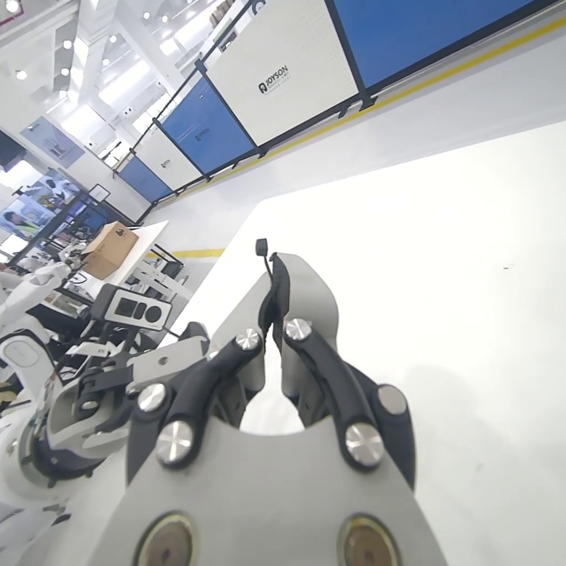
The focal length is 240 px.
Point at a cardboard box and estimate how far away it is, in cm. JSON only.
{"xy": [115, 240], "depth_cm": 153.1}
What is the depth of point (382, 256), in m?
0.34
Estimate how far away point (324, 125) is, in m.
2.48
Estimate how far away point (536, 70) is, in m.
1.31
